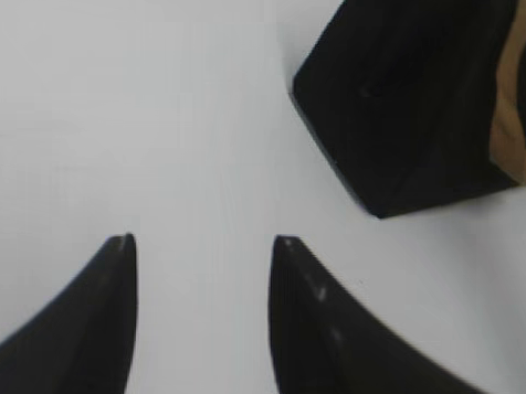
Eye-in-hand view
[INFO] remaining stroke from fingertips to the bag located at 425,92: 0.224 m
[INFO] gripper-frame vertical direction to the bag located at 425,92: Down
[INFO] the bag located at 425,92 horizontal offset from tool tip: Right by 0.138 m
